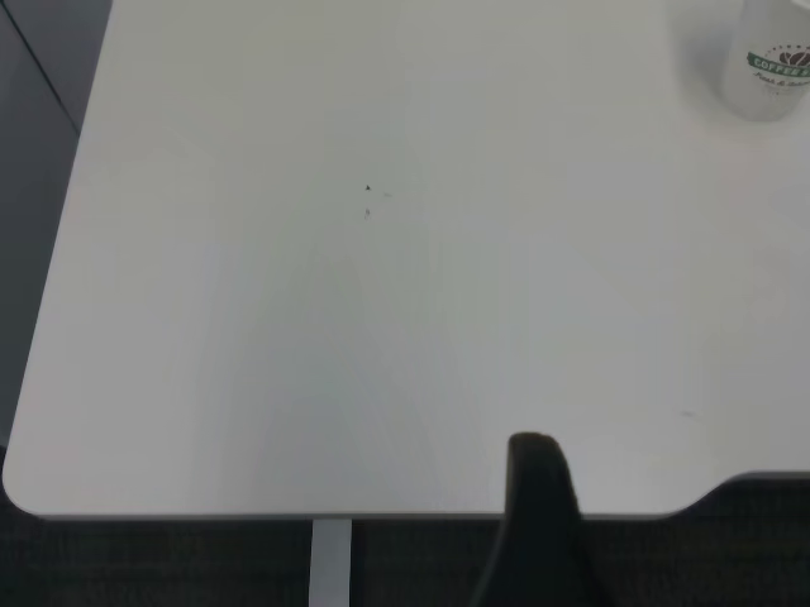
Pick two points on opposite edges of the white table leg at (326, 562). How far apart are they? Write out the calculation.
Actual size ≈ 6.2 cm
Endpoints: (310, 562), (349, 564)
Size in the image = √((349 - 310)² + (564 - 562)²) = 39 px
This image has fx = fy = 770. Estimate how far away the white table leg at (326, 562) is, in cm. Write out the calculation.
Distance from the camera = focal length × actual size / size in the image = 770 × 6.2 / 39 = 122.4 cm
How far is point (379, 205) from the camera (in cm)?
58.9
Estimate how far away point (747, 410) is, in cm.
51.3
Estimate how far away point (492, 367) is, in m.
0.530
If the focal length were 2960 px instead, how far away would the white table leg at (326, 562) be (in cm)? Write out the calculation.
Distance from the camera = focal length × actual size / size in the image = 2960 × 6.2 / 39 = 470.6 cm
